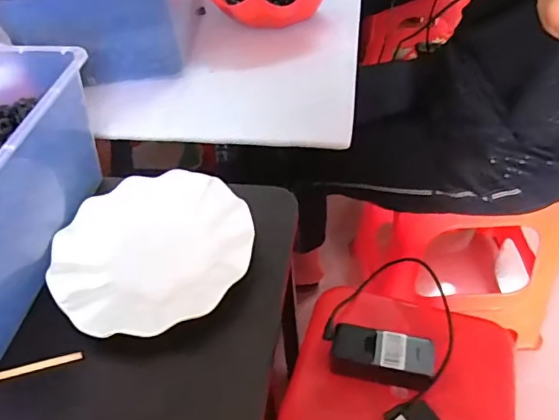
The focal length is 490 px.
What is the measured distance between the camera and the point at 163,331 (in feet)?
1.292

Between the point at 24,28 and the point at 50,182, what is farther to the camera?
the point at 24,28

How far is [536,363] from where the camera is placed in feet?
3.803

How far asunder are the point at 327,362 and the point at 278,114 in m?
0.334

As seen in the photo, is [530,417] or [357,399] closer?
[357,399]

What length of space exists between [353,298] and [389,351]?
0.120 meters

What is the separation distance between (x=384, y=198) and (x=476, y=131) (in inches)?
8.43

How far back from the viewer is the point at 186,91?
2.189ft

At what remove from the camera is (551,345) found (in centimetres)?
115.3

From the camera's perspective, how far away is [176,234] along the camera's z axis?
0.486 m

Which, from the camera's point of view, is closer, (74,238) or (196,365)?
(196,365)

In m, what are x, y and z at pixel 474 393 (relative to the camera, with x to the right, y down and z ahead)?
(0.252, 0.237, 0.635)

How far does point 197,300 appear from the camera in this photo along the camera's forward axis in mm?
417

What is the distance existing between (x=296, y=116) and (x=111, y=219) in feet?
0.848

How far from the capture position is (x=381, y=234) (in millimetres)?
1203

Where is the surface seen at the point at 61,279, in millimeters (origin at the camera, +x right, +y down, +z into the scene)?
(-195, 62, 439)

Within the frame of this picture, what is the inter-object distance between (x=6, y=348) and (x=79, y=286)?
7.6 cm

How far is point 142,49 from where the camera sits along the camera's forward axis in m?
0.645

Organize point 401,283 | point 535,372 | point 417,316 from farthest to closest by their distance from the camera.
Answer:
point 535,372, point 401,283, point 417,316

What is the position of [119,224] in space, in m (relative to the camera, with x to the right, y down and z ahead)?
(-0.160, 0.015, 0.493)

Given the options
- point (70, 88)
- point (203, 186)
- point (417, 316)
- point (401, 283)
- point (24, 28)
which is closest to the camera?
point (70, 88)

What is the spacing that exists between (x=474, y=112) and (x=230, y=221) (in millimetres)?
463

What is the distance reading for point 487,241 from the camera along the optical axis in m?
1.390
